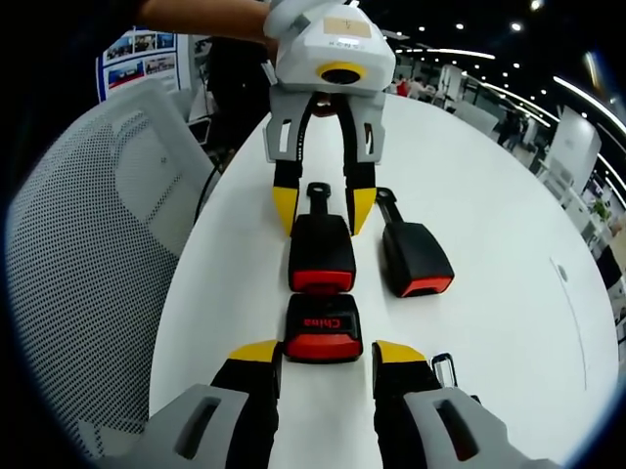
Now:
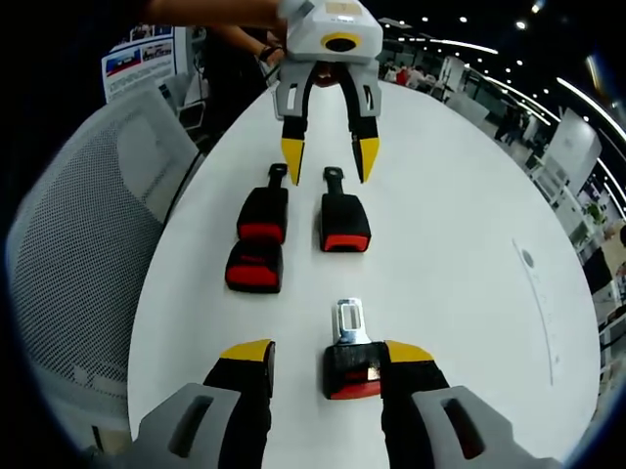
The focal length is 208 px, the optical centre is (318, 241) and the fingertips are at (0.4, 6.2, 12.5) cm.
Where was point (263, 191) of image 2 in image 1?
[308, 220]
